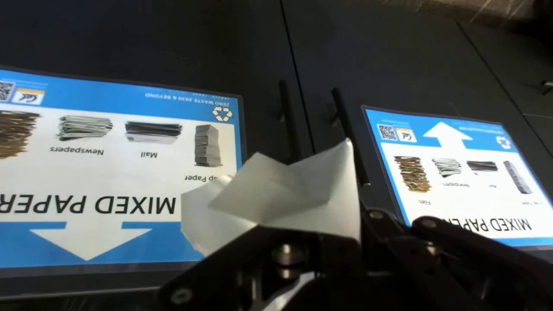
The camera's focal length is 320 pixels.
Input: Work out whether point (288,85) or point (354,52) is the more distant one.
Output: point (354,52)
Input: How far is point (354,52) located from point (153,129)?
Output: 38.6 cm
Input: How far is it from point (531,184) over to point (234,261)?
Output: 56.7 cm
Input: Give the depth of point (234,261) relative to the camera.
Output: 9.6 cm
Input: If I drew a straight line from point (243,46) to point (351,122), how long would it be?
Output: 20.6 cm
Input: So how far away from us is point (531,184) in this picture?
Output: 49.2 cm
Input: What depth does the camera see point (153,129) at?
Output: 36.2 cm
